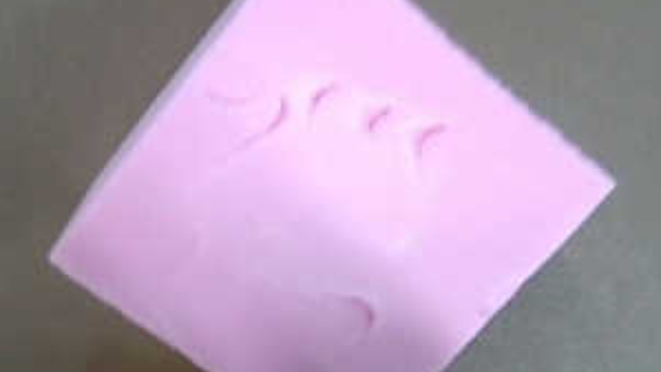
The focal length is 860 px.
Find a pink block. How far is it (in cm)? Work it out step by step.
Position in the image: (330, 198)
Opposite edges: (188, 356), (460, 50)
Size in the image = sqrt((460 - 188)^2 + (356 - 50)^2) = 409 px
Real size ≈ 6.0 cm
Depth = focal length * real size / size in the image = 860 * 6.0 / 409 = 12.6 cm
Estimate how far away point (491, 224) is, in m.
0.13
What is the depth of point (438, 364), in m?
0.13
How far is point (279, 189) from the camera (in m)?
0.12
